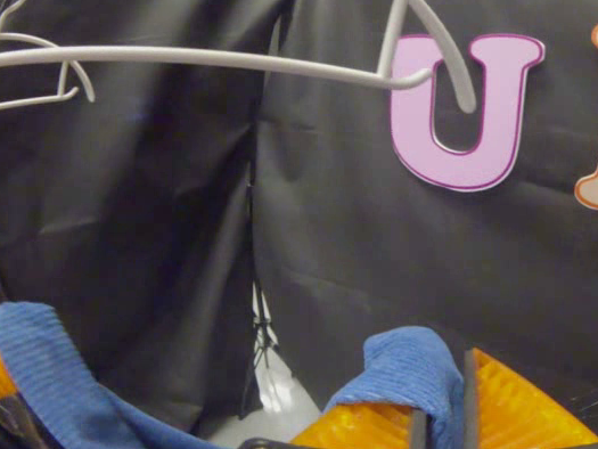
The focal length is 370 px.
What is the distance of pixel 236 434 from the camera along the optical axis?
115.1cm

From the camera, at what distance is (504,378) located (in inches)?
3.86

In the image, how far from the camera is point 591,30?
0.286 meters

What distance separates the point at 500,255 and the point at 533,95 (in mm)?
276

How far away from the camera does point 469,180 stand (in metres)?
0.491

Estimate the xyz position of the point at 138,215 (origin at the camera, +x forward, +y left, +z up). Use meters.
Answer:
(0.784, 0.379, 0.015)

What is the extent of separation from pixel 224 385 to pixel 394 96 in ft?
3.621

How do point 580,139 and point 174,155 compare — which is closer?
point 580,139

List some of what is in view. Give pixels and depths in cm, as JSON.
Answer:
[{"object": "blue garment", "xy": [401, 367], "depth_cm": 11.1}]

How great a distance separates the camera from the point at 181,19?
620 millimetres

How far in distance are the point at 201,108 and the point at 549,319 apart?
810 mm

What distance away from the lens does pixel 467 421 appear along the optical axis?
78 mm

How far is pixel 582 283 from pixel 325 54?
691 millimetres

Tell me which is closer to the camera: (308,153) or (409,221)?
(409,221)

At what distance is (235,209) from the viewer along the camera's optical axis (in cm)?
90.4

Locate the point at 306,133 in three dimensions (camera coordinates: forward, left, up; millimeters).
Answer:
(768, -9, 218)

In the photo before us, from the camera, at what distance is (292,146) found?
808 mm

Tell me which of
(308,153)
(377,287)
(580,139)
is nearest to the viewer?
(580,139)
